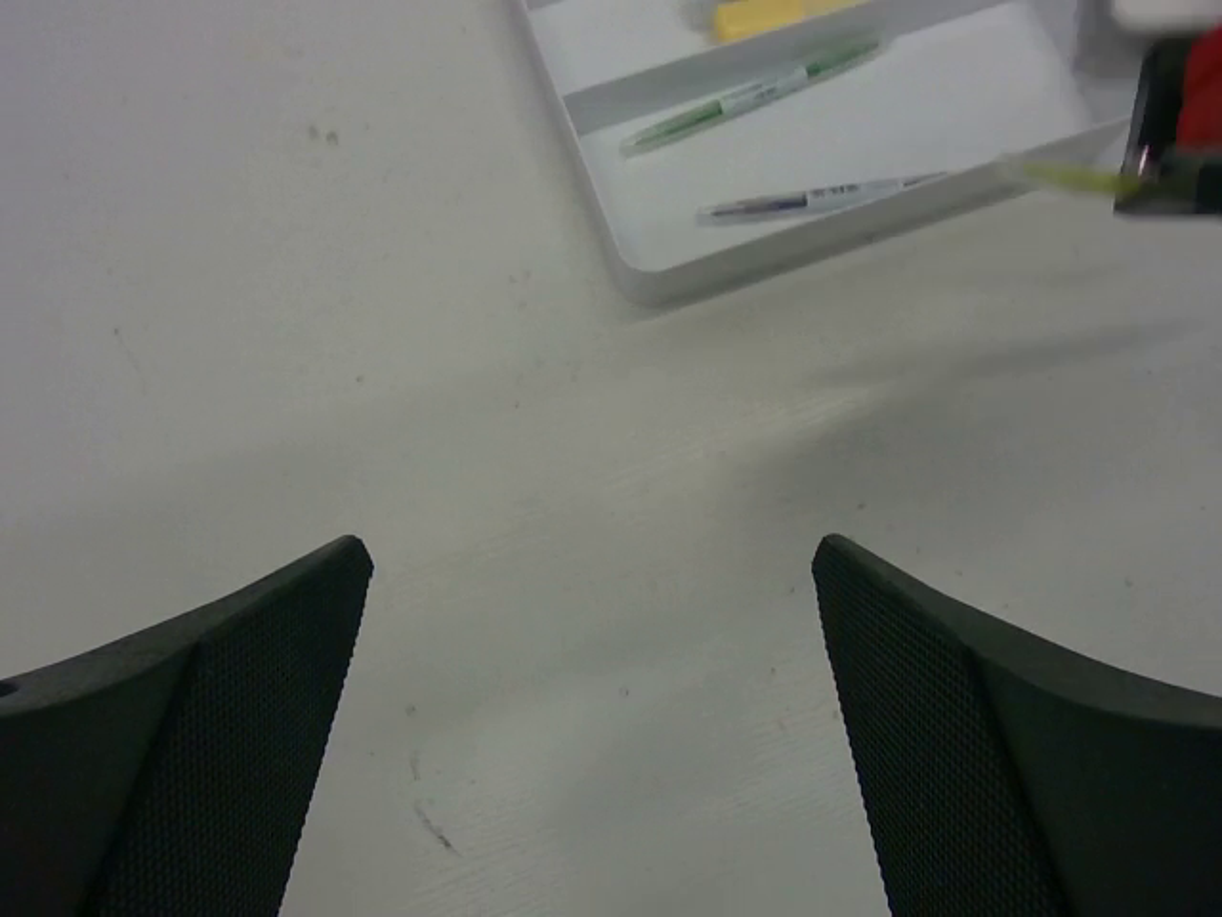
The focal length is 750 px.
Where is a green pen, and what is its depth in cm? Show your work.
Location: (846, 56)
Edges: (624, 152), (878, 41)
Apparent size = sqrt((878 - 624)**2 + (152 - 41)**2) = 277 px
True size ~ 14.6 cm
Depth = focal length * true size / apparent size = 750 * 14.6 / 277 = 39.5 cm
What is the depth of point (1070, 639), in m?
0.325
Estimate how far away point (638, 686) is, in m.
0.323
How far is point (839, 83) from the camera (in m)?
0.382
